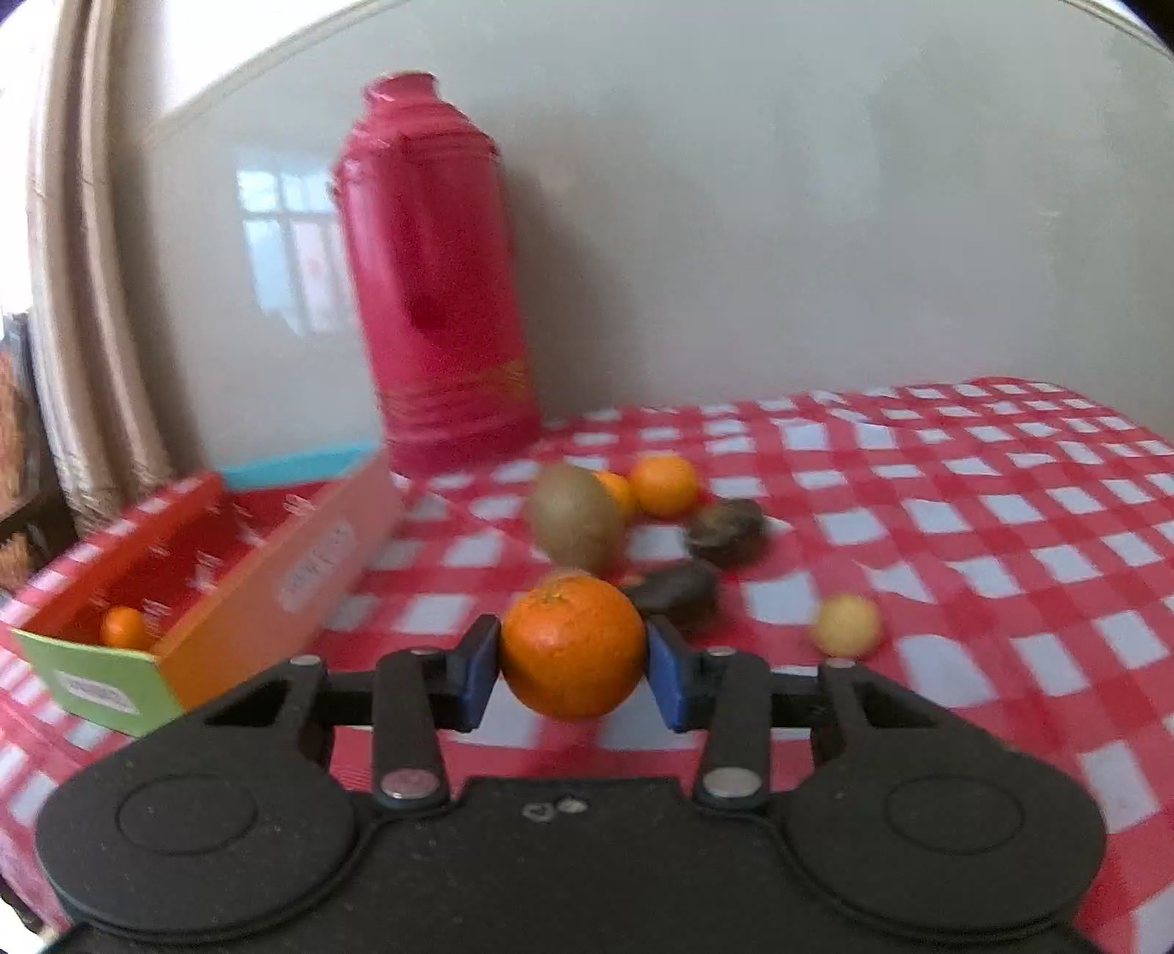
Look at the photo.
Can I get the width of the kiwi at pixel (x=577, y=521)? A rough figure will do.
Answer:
Approx. 5cm
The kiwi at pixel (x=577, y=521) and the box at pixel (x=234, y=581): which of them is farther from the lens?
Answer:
The kiwi
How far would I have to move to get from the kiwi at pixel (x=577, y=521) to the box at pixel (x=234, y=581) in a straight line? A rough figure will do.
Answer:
Approx. 16cm
